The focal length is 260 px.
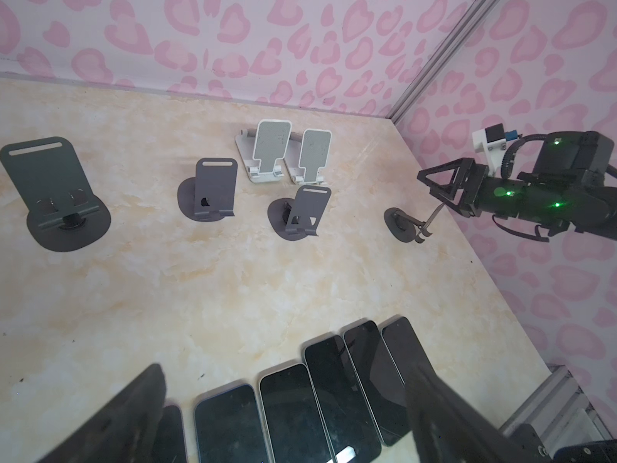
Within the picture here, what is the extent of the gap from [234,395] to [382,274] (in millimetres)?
327

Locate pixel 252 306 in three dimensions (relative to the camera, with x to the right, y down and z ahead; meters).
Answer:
(-0.084, 0.101, 0.368)

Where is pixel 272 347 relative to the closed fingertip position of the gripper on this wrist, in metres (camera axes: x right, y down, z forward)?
(-0.042, 0.099, 0.262)

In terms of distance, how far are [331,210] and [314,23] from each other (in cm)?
35.6

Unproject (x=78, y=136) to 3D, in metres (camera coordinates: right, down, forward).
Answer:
(-0.351, -0.136, 0.363)

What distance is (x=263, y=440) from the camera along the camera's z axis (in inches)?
11.68

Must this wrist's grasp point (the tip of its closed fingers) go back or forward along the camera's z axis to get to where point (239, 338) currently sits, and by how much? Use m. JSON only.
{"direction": "forward", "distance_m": 0.247}

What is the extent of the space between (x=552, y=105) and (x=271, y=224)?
2.095 ft

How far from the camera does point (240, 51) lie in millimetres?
509

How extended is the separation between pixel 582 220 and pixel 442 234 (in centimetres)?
29.8

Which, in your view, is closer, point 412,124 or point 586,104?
point 586,104

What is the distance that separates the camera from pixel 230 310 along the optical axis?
0.351 meters

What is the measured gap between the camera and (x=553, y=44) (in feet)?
1.913

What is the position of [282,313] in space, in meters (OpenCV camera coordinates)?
(-0.041, 0.115, 0.384)

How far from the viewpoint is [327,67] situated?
24.74 inches

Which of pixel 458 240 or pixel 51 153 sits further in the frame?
pixel 458 240

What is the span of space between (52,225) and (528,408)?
31.24 inches

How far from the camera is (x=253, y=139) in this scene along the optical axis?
514mm

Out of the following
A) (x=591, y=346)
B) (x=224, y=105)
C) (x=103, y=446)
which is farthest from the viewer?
(x=591, y=346)

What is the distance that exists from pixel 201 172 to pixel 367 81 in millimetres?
571

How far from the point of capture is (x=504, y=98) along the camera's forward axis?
2.156 ft

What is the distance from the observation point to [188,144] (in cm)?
44.8

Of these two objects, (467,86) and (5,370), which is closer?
(5,370)

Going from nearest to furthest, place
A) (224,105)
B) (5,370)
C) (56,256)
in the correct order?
1. (5,370)
2. (56,256)
3. (224,105)

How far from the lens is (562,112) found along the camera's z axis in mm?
588

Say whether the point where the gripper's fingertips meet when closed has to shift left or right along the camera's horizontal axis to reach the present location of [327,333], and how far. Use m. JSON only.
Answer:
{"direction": "right", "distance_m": 0.037}

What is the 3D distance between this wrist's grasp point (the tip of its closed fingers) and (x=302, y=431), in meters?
0.290
